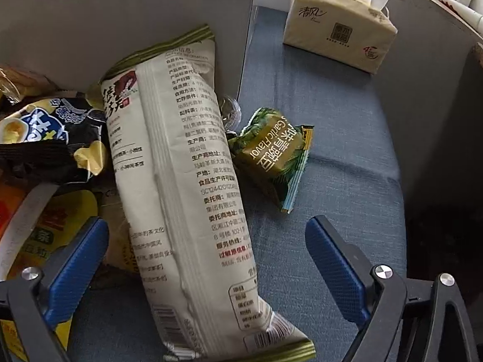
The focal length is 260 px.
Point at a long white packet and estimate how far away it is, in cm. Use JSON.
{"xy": [176, 176], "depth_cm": 10.4}
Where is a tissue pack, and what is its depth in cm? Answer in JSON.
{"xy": [338, 31], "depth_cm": 25.1}
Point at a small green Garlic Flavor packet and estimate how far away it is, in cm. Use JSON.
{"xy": [272, 156], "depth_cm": 15.7}
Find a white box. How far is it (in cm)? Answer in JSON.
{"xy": [126, 27], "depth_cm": 16.5}
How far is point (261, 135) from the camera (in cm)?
16.2
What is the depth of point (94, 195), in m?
0.14
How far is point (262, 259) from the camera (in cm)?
14.4
